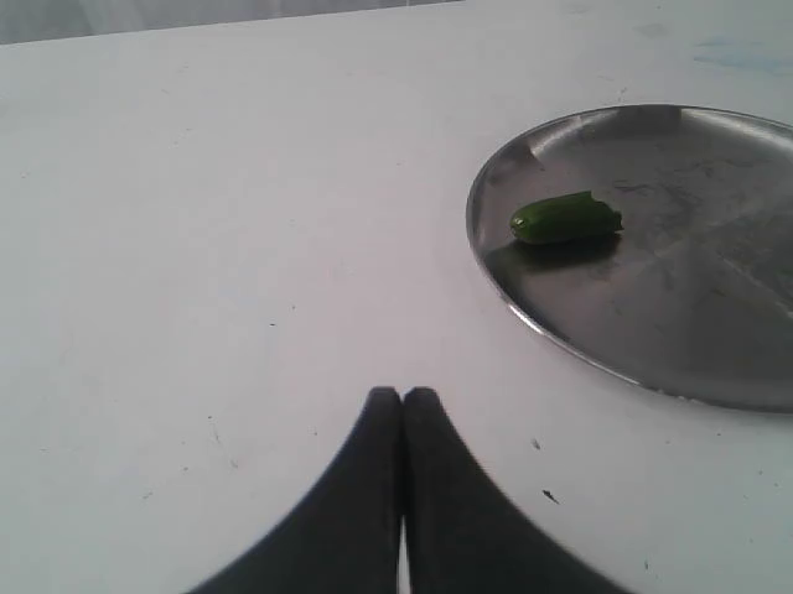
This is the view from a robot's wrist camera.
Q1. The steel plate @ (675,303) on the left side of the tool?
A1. no

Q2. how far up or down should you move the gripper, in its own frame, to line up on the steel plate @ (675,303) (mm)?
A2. In the gripper frame, the vertical correction needed to align with the steel plate @ (675,303) is 54 millimetres down.

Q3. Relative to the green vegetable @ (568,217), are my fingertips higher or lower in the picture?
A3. In the picture, the fingertips appear lower than the green vegetable @ (568,217).

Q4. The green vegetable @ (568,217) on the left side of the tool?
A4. no

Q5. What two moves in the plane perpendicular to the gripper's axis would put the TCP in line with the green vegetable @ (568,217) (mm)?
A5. Move the gripper 95 millimetres right and 21 millimetres down.

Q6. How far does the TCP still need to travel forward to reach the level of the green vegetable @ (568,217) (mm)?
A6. 229 millimetres forward.

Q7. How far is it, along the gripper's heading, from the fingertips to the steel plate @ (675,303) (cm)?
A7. Close to 18.4 centimetres.

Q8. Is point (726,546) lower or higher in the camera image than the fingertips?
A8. Point (726,546) is lower in the camera image.

